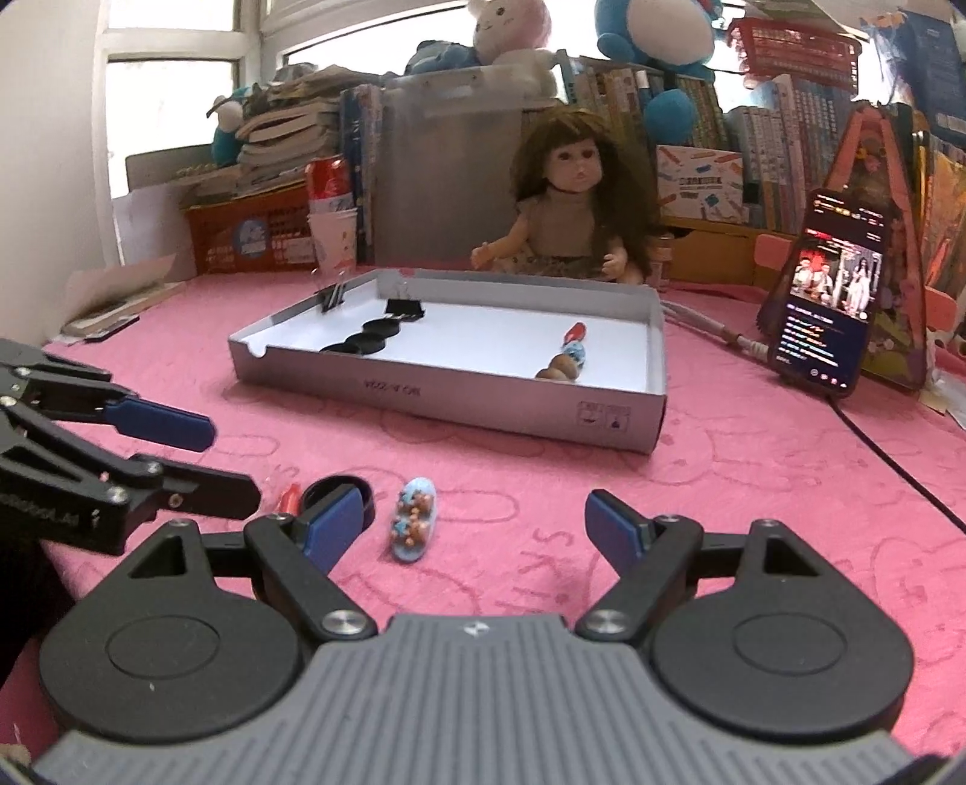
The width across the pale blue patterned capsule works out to 0.017 meters.
